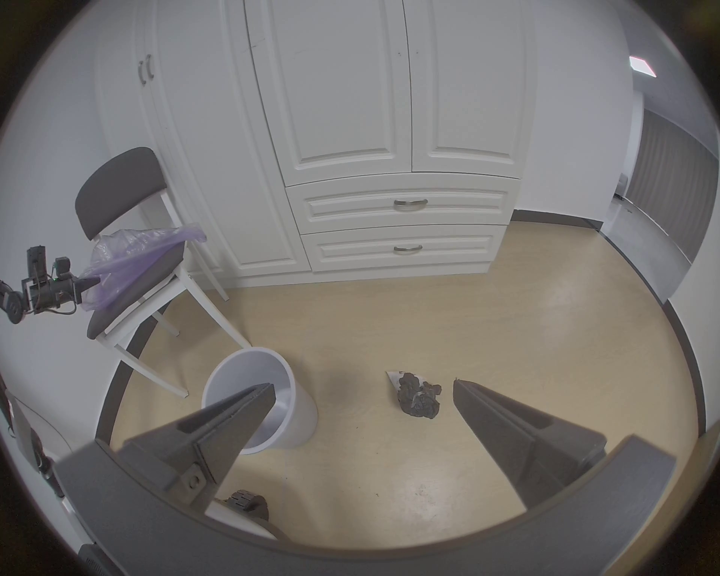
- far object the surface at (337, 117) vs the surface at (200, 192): the surface at (200, 192)
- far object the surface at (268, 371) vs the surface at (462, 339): the surface at (462, 339)
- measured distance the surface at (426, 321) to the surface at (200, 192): 37.8 inches
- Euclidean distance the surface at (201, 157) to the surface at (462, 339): 42.4 inches
